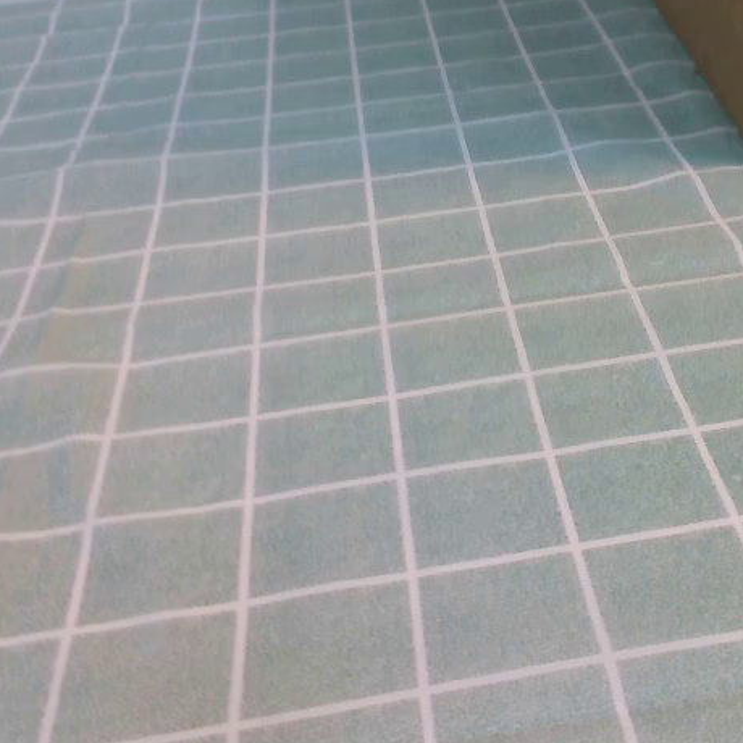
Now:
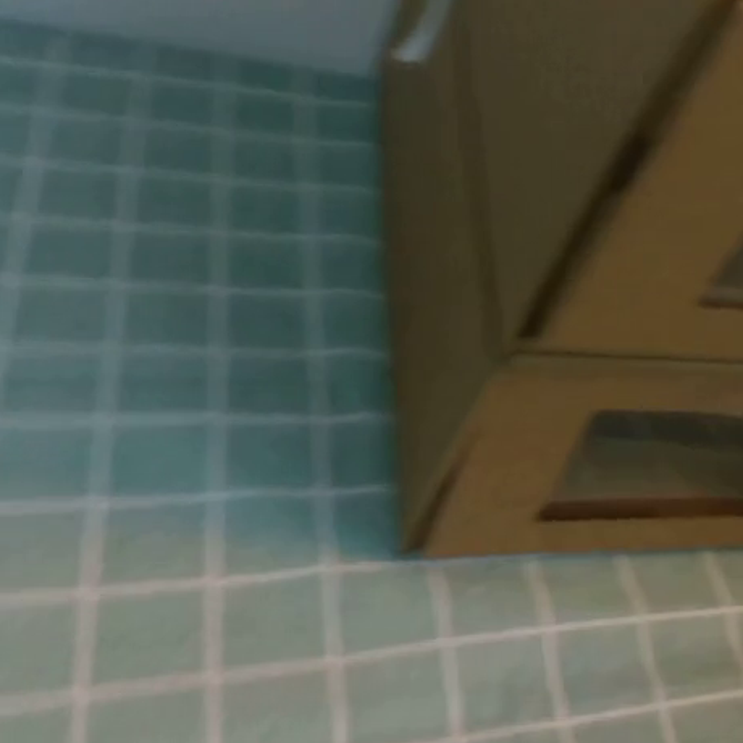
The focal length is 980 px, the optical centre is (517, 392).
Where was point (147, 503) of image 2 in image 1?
[514, 156]
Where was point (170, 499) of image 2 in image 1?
[533, 151]
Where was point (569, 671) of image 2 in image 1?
out of view
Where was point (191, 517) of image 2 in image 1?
[555, 159]
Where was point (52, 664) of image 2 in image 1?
[460, 247]
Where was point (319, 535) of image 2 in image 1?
[677, 154]
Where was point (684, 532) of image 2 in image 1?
out of view
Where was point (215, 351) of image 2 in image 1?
[546, 71]
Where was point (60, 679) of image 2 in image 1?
[469, 254]
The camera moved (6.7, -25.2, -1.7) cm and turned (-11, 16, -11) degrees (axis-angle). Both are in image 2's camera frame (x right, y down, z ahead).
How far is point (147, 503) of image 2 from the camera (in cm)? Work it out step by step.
Same point in image 1: (514, 156)
Lens distortion: small
Corrected for the turn = (514, 156) rotated by (11, -16, 11) degrees = (294, -92)
Parallax in y = -92 − 503 = -595 px
Pixels from centre = -92 − 392 = -484 px
Depth = (focal length × move down − pixels from centre × move ahead) / parallax = (980 × (-25.2) − (-484) × (-1.7)) / (-595) = (-24696 − 822.8) / (-595) = -25518.8 / (-595) = 42.9 cm
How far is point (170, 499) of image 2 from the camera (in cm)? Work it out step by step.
Same point in image 1: (533, 151)
Lens distortion: small
Corrected for the turn = (533, 151) rotated by (11, -16, 11) degrees = (316, -91)
Parallax in y = -91 − 499 = -590 px
Pixels from centre = -91 − 392 = -483 px
Depth = (focal length × move down − pixels from centre × move ahead) / parallax = (980 × (-25.2) − (-483) × (-1.7)) / (-590) = (-24696 − 821.1) / (-590) = -25517.1 / (-590) = 43.2 cm
